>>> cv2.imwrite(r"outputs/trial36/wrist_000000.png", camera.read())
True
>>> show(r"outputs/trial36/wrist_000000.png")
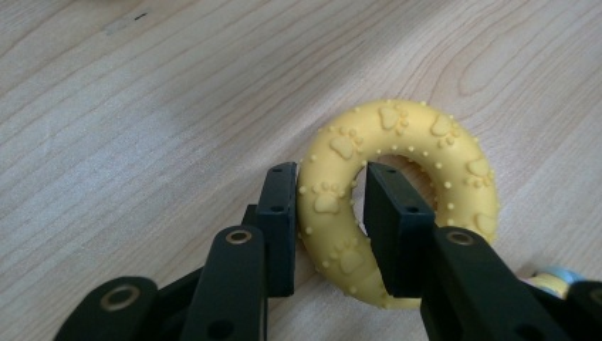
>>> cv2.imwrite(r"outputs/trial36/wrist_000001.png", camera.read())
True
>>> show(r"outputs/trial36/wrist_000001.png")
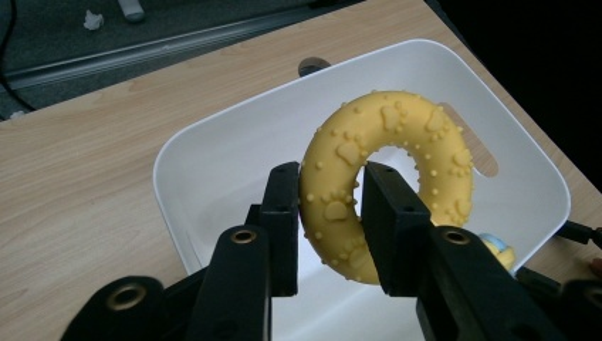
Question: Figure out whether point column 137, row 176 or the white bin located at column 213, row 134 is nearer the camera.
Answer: the white bin located at column 213, row 134

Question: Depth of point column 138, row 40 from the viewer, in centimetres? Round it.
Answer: around 112 cm

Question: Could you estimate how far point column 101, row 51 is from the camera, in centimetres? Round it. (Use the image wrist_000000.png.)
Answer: around 12 cm

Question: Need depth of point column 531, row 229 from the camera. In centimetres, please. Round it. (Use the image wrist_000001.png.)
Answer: around 24 cm

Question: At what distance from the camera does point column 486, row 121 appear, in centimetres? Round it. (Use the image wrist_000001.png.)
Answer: around 26 cm

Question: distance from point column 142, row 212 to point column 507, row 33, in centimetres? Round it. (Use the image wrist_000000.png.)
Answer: around 17 cm

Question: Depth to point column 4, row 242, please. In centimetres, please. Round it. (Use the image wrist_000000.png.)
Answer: around 10 cm

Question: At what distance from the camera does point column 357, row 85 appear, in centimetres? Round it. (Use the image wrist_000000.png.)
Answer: around 13 cm

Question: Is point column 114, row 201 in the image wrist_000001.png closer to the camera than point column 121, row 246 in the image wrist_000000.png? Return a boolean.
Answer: false

